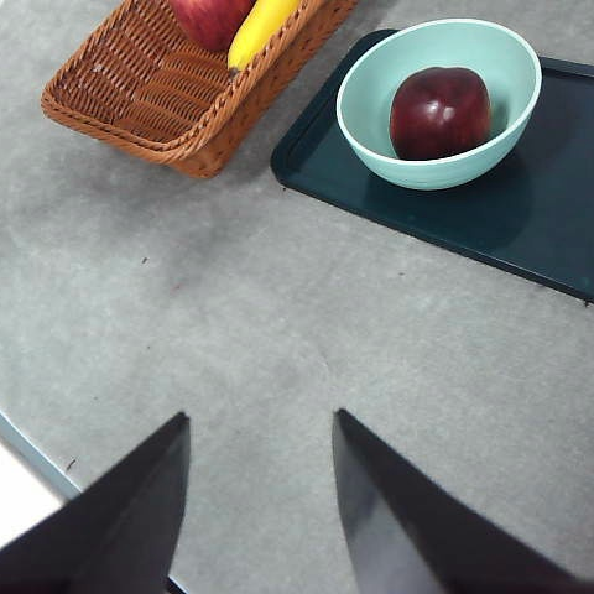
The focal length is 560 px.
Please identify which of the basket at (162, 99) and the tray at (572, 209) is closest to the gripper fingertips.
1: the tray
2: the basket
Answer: 1
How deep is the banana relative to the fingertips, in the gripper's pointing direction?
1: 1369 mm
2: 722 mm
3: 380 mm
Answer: 3
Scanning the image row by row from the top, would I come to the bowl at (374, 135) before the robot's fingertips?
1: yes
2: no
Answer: 1
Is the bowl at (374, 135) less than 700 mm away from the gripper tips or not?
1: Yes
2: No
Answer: 1
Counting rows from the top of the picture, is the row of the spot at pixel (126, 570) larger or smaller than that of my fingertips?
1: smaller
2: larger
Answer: 2
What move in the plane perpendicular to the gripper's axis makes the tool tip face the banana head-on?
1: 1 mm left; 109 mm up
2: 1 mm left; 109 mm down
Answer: 1
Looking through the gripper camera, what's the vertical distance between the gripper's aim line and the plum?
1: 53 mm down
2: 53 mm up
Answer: 2
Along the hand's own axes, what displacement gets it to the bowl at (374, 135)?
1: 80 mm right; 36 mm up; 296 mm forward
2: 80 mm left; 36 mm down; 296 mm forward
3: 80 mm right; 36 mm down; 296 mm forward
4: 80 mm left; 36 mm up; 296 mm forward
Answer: 1
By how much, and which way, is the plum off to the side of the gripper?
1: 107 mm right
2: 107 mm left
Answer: 1
